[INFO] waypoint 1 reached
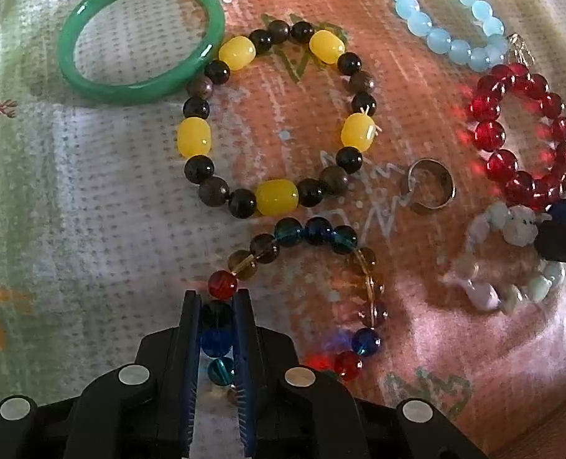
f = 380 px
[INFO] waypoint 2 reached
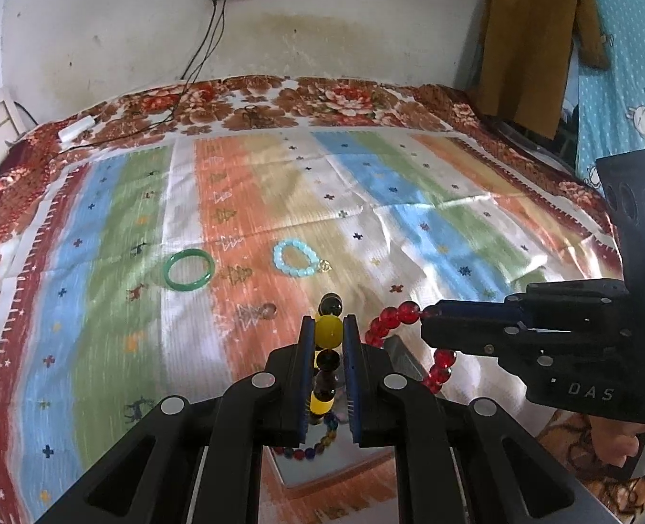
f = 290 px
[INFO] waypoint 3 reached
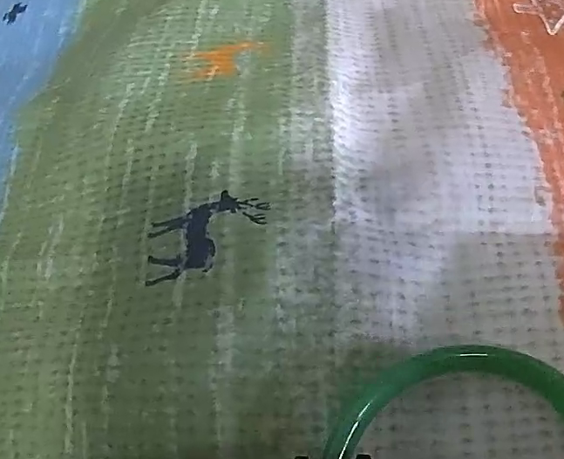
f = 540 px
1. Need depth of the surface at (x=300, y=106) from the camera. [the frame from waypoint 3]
0.176 metres from the camera.
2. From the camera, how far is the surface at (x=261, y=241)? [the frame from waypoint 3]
Around 0.147 metres.
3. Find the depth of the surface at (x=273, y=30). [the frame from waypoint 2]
The surface at (x=273, y=30) sits about 0.815 metres away.
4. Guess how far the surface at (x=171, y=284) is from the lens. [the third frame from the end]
About 0.118 metres.
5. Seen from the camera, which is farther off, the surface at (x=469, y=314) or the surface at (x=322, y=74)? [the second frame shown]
The surface at (x=322, y=74) is further.
